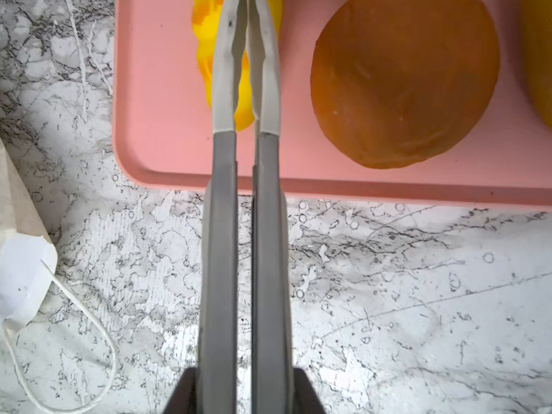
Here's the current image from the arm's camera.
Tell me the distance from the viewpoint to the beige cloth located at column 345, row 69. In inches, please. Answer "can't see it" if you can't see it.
can't see it
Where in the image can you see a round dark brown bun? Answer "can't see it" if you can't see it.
column 405, row 68
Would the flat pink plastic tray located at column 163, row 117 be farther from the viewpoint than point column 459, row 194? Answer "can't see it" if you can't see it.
Yes
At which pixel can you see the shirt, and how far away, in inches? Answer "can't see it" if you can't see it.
can't see it
